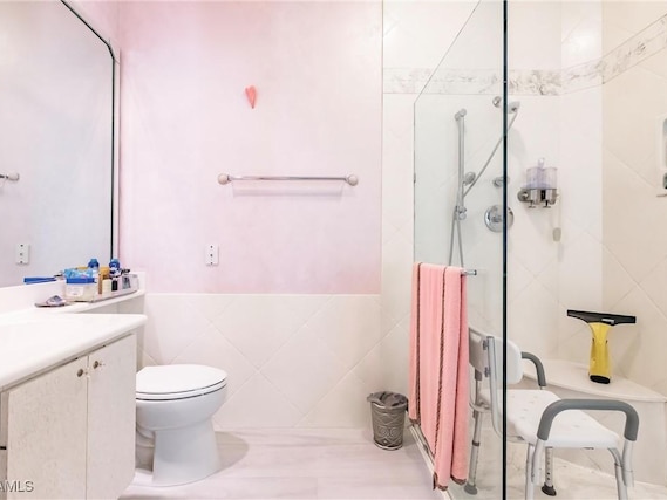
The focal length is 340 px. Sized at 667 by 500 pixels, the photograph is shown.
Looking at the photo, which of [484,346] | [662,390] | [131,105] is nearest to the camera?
[484,346]

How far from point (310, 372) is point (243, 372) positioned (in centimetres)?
37

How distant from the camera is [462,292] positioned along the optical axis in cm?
114

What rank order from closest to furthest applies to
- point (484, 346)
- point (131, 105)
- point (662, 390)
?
1. point (484, 346)
2. point (662, 390)
3. point (131, 105)

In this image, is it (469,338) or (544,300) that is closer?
(469,338)

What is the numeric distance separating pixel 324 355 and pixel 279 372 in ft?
0.86

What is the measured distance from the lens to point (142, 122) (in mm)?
1864

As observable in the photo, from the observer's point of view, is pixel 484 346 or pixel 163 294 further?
pixel 163 294

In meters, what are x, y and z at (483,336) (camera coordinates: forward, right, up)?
(1.06, 0.46, -0.27)

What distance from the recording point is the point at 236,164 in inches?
73.8

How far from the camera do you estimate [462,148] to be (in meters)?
1.27

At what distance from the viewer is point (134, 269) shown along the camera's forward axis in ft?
6.12

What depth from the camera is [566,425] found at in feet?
3.93

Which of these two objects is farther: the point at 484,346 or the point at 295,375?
the point at 295,375

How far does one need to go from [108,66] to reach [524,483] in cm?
265

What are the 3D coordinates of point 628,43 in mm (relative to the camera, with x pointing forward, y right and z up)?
(1759, 1492, 1044)

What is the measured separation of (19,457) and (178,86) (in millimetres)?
1797

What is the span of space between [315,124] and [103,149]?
1114 mm

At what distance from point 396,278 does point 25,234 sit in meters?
1.65

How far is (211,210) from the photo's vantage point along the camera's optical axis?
1.87 metres

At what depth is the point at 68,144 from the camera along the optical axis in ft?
4.95

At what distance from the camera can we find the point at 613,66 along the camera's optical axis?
1.84 m

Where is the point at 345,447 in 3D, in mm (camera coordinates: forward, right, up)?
(1700, 56, -984)
